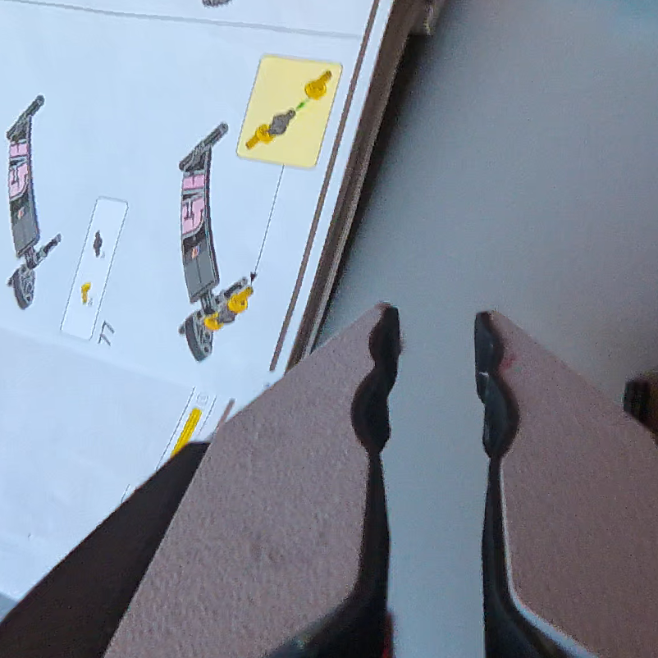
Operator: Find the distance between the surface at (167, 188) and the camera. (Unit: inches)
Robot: 10.4 inches
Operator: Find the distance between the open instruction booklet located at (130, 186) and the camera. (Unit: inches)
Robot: 10.8 inches
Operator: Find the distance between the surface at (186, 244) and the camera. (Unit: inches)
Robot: 10.1 inches
